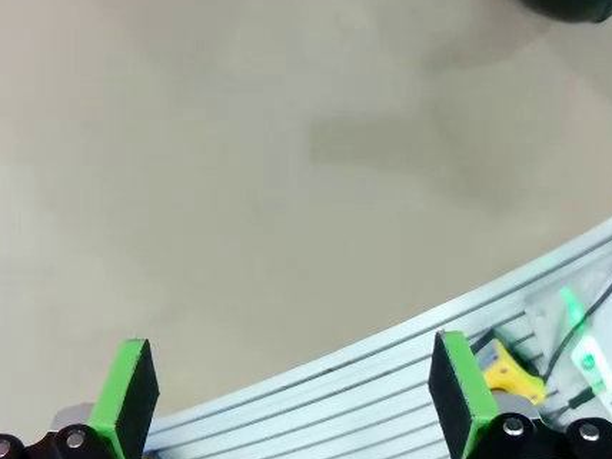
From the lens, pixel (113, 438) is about 9.1 cm away.
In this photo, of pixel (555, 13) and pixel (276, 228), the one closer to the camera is pixel (555, 13).
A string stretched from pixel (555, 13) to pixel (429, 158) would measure 12.2 cm.
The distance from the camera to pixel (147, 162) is 35.1 cm.
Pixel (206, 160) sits 34.4 cm from the camera.
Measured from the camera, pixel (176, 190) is 35.6 cm away.
